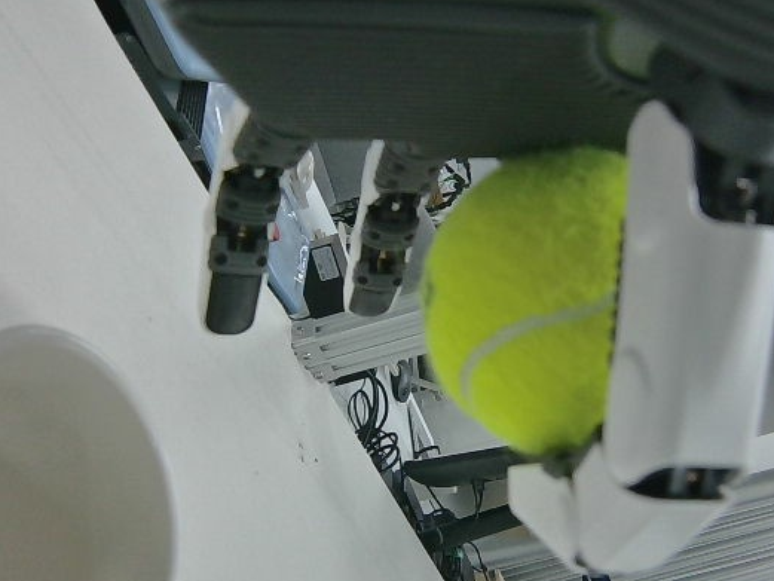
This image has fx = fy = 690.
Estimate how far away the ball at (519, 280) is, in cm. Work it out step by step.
Actual size ≈ 4.7 cm
Endpoints: (505, 443), (531, 156)
Size in the image = √((531 - 505)² + (443 - 156)²) = 288 px
Distance = focal length × actual size / size in the image = 690 × 4.7 / 288 = 11.3 cm
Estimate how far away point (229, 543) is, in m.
0.46
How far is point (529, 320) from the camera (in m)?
0.10
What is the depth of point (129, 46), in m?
0.53
